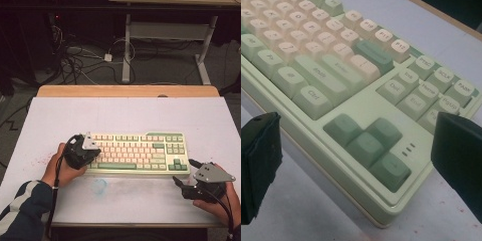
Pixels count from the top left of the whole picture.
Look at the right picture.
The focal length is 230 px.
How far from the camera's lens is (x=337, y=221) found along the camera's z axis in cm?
13.2

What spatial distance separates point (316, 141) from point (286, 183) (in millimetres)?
32

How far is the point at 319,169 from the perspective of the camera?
0.143m

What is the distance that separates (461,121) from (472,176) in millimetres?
21

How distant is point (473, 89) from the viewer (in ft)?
0.643

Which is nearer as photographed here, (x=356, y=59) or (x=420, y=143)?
(x=420, y=143)

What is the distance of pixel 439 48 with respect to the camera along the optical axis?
1.061ft

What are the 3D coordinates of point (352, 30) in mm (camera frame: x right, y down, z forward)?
(-9, -87, 221)

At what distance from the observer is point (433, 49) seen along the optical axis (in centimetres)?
31.6

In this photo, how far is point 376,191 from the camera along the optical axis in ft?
0.424

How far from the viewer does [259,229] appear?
0.115 meters

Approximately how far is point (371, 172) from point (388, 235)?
0.039 metres

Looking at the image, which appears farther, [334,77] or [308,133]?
[334,77]

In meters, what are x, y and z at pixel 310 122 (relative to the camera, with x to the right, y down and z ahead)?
(-0.032, 0.001, 0.143)

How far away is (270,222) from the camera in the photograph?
0.389 feet

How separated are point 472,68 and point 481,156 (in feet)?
0.883

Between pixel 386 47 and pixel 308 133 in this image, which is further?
pixel 386 47
